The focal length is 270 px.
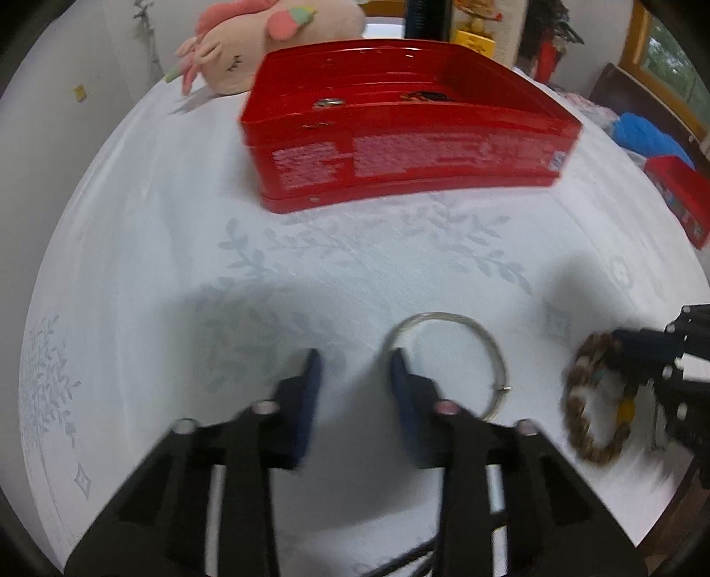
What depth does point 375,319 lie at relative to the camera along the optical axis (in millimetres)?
133

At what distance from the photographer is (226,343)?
129 millimetres

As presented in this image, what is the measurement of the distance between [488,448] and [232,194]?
212 mm

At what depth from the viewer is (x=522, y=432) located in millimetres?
63

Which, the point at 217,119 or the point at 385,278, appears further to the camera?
the point at 217,119

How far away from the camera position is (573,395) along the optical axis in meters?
0.10

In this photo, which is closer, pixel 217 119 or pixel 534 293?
pixel 534 293

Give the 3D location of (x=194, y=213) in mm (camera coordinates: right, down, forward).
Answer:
(-123, -59, 175)

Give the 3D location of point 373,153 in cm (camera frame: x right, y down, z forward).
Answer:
(1.0, -7.8, 14.0)

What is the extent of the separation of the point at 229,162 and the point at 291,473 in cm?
23.5

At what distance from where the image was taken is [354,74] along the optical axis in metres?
0.26

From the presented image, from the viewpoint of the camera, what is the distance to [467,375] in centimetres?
11.8

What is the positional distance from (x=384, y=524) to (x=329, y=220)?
0.17 m

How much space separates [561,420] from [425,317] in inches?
3.83

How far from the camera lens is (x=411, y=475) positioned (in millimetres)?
98

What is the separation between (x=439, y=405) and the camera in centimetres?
8.0

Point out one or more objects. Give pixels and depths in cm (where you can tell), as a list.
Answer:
- thin silver bangle (483, 337)
- white tablecloth (155, 266): 15.5 cm
- open red tin (399, 164): 15.0 cm
- pink plush toy (249, 40)

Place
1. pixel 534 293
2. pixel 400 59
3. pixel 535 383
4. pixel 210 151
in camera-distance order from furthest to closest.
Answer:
pixel 400 59
pixel 210 151
pixel 534 293
pixel 535 383
